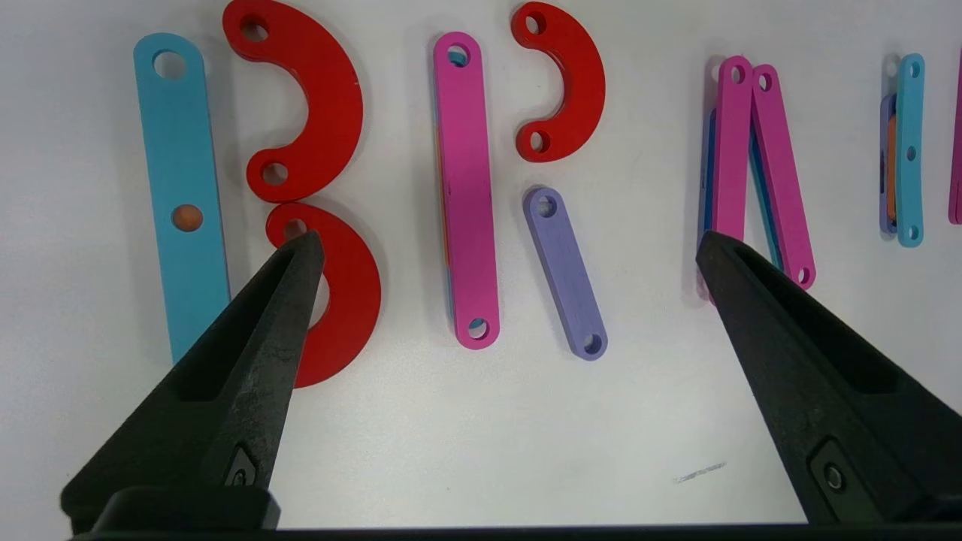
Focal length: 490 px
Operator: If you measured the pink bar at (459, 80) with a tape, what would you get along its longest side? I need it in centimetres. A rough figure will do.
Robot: Roughly 13 cm at its longest.
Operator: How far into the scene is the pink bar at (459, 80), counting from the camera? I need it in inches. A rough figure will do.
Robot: Its depth is about 8 in.
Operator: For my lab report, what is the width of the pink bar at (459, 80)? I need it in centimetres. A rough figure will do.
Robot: Somewhere near 2 cm.
